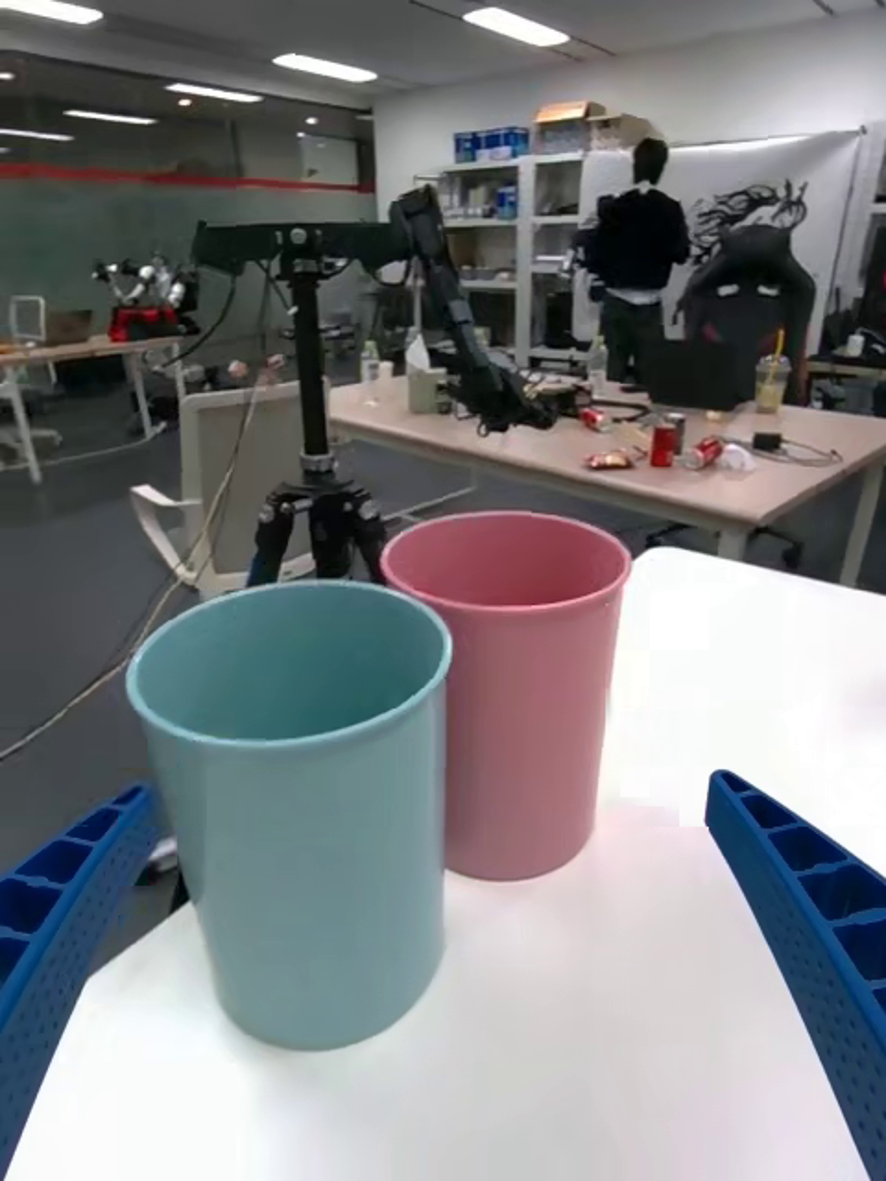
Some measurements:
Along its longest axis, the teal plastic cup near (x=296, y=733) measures 26.5 centimetres.
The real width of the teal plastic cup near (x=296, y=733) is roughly 14.0 centimetres.
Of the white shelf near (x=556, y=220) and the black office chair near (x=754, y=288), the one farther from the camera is the white shelf.
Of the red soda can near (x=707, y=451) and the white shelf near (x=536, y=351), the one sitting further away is the white shelf.
